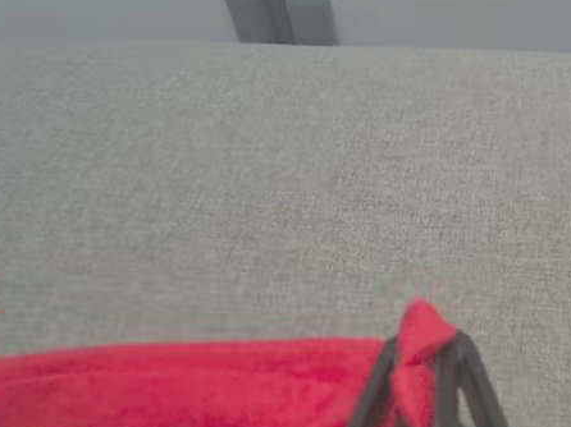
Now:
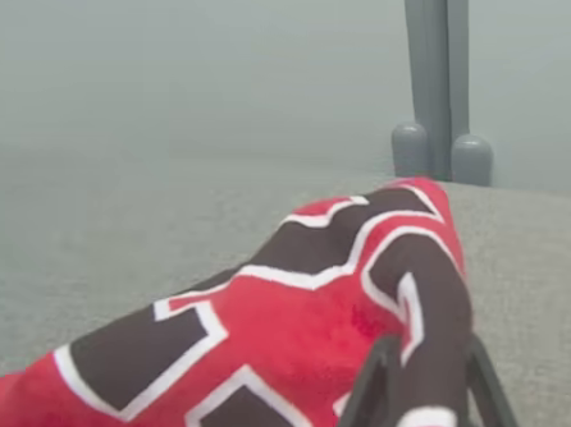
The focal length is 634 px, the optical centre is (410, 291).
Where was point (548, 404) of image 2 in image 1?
[249, 278]
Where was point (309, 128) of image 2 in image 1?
out of view
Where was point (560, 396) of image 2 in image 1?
[262, 268]
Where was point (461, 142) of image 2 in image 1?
out of view
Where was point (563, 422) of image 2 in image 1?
[260, 294]
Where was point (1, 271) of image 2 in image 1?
out of view
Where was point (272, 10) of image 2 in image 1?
out of view
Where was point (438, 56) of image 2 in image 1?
out of view
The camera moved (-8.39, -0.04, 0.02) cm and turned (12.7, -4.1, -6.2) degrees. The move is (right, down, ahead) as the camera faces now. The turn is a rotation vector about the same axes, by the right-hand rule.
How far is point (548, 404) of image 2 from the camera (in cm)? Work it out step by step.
Same point in image 1: (249, 278)
Lens distortion: small
Without the rotation = (249, 278) rotated by (-12.7, 4.1, 6.2) degrees = (289, 404)
Disparity in x = 289 - 548 = -259 px
Pixels from centre = 289 - 410 = -121 px
Depth = (focal length * move right - pixels from centre * move ahead) / disparity = (634 * (-8.39) - (-121) * 0.02) / (-259) = (-5319.26 - (-2.42)) / (-259) = -5316.84 / (-259) = 20.5 cm
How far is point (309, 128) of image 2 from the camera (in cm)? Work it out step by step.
Same point in image 1: out of view, so can't triangulate
Depth by eye: about 67.8 cm
